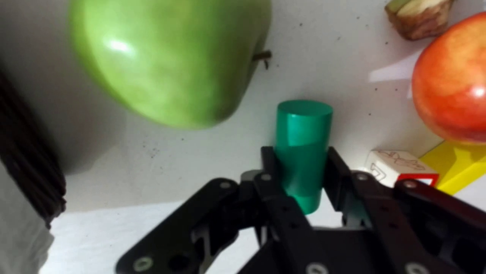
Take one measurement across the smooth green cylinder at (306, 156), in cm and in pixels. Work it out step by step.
Real size ≈ 2.7 cm
Opposite edges: (274, 152), (325, 159)
Size in pixels = sqrt((325 - 274)^2 + (159 - 152)^2) = 51 px
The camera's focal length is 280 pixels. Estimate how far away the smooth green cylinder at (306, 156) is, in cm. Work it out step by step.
Distance from the camera = focal length * real size / size in pixels = 280 * 2.7 / 51 = 14.8 cm
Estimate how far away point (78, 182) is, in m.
0.167
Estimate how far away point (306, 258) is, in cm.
7.2
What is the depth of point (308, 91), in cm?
16.6
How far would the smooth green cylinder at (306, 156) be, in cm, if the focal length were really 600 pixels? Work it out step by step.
Distance from the camera = focal length * real size / size in pixels = 600 * 2.7 / 51 = 31.8 cm
